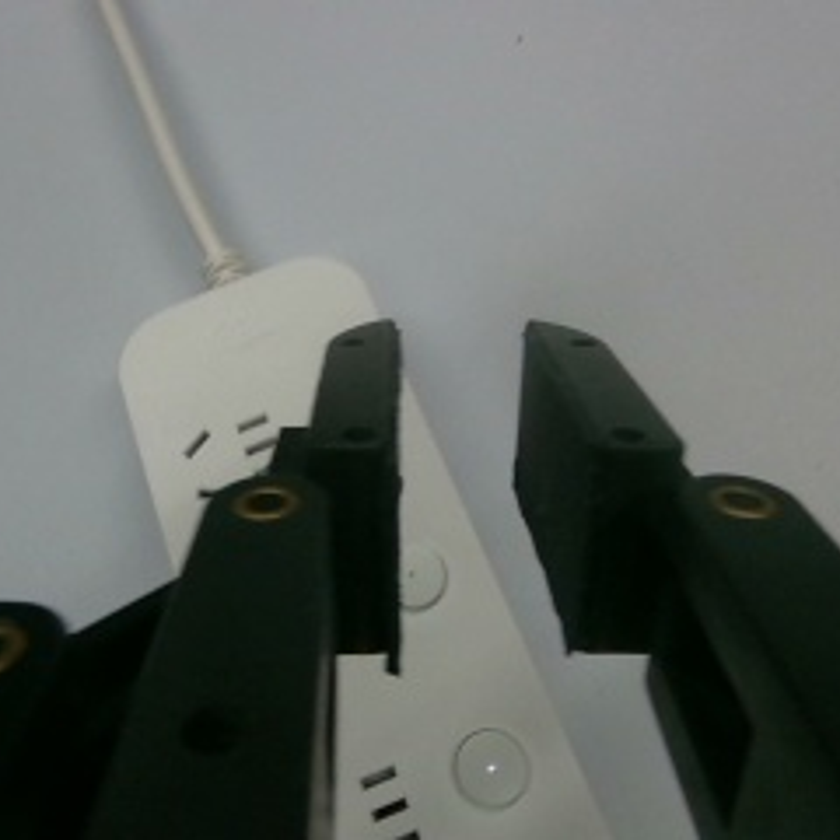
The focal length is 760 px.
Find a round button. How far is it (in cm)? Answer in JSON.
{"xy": [491, 764], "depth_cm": 15.8}
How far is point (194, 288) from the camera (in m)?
0.24
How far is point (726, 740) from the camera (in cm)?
6.8
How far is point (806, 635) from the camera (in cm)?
5.9
